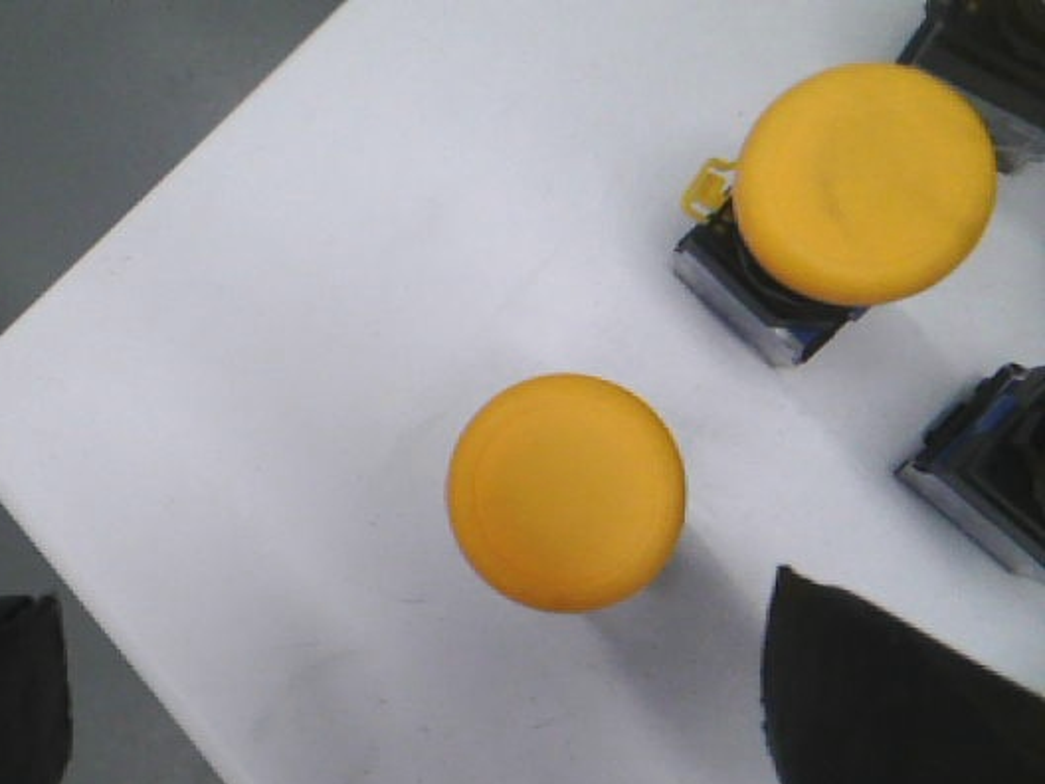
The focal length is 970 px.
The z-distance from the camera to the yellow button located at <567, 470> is 15.3 cm.
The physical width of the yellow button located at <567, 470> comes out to 3.7 cm.
